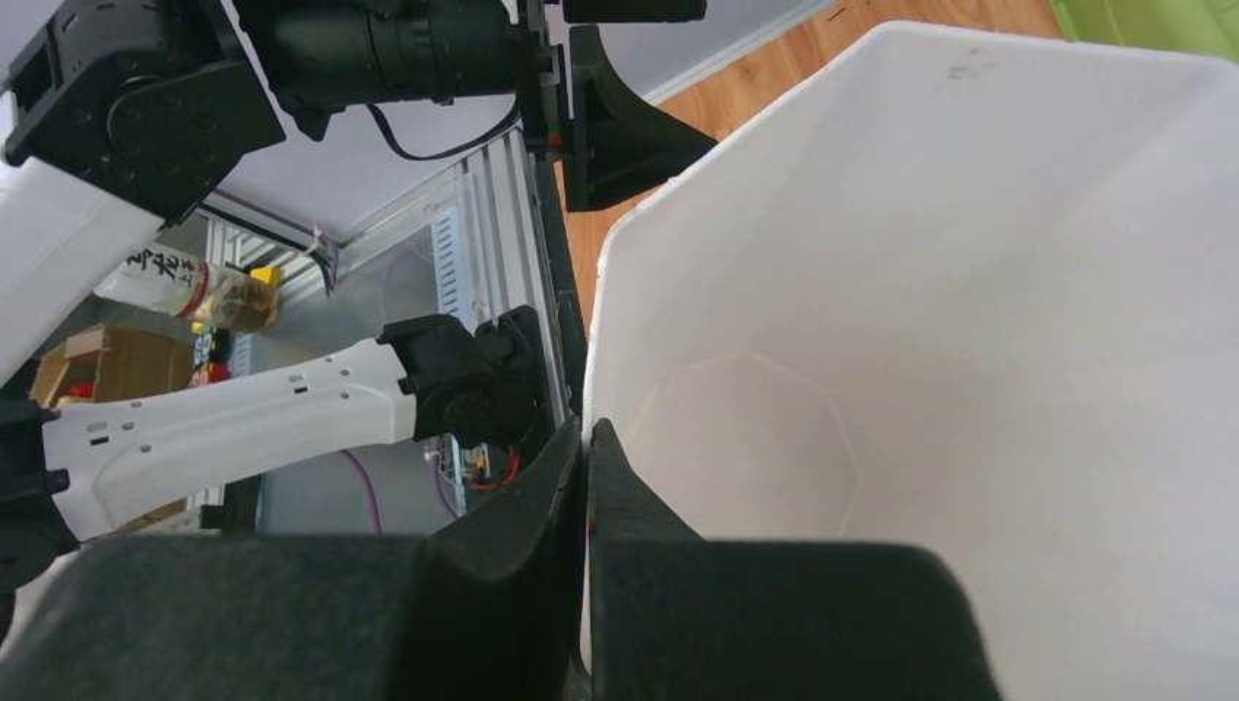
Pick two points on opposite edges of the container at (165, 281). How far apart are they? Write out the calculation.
Real size: about 7.3 cm
Edge pixels: (182, 318), (198, 257)
Size in pixels = sqrt((198 - 182)^2 + (318 - 257)^2) = 63 px
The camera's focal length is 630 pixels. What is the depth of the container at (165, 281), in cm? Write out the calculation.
Distance = focal length * real size / size in pixels = 630 * 7.3 / 63 = 73.0 cm
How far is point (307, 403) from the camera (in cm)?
39.9
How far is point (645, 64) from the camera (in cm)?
62.2
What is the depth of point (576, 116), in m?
0.243
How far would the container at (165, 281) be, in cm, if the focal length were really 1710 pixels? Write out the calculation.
Distance = focal length * real size / size in pixels = 1710 * 7.3 / 63 = 198.1 cm
